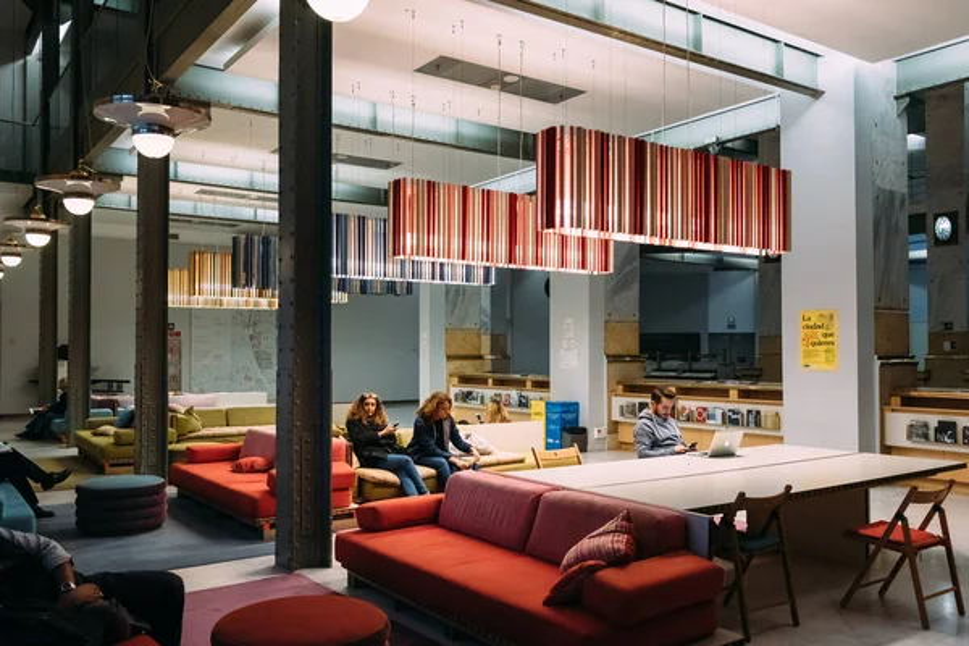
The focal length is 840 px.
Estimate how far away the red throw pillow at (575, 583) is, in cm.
414.1
